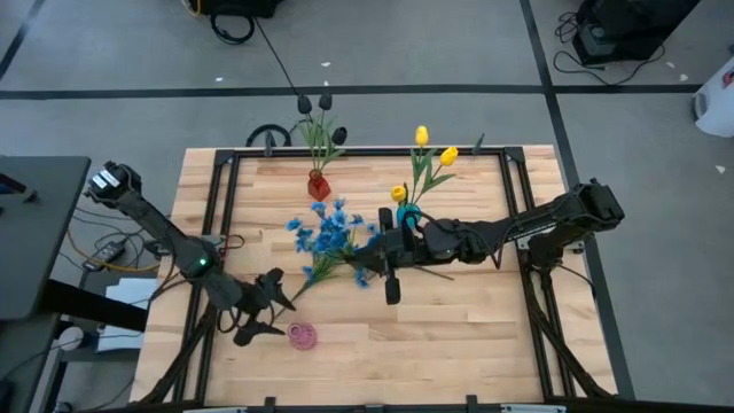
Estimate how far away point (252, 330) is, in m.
0.786
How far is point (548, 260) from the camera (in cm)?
90.1
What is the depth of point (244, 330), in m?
0.781
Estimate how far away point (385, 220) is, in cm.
72.6
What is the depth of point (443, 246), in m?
0.621
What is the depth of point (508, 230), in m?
0.685
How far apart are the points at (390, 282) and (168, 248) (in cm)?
46.8
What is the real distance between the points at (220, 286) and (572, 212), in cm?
67.4
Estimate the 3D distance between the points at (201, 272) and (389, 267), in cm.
40.4
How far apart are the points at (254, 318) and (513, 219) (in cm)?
58.5
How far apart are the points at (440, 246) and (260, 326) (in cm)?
44.6
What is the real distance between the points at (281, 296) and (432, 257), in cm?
38.9
